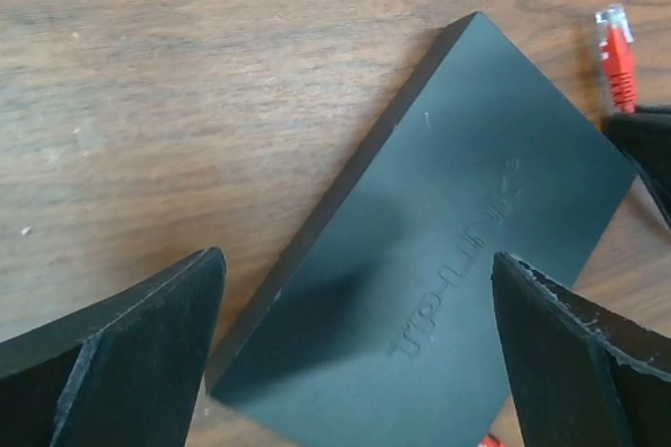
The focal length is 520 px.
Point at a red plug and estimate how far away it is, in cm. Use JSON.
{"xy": [614, 35], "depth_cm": 22.0}
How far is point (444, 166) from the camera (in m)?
0.18
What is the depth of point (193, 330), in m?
0.12
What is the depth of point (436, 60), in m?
0.19
